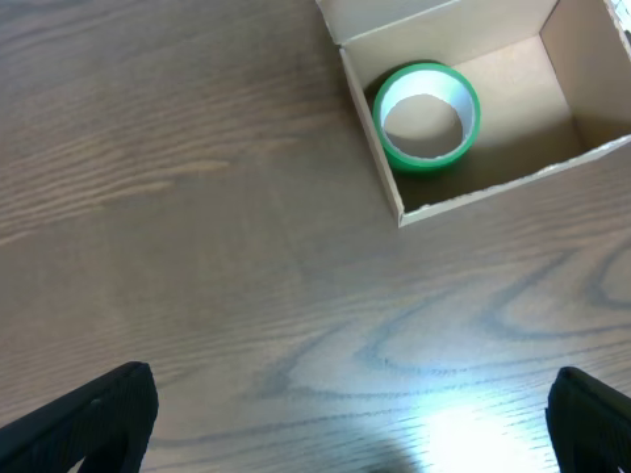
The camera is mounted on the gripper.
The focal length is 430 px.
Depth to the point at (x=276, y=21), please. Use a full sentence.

The distance from the camera to the point at (x=276, y=21) is 0.434 m.

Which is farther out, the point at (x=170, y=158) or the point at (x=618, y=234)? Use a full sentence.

Between the point at (x=618, y=234) and the point at (x=170, y=158), the one that lies farther from the camera is the point at (x=170, y=158).

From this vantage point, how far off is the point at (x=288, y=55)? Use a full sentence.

The point at (x=288, y=55) has a depth from the camera of 0.429 m.

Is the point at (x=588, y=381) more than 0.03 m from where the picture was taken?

Yes

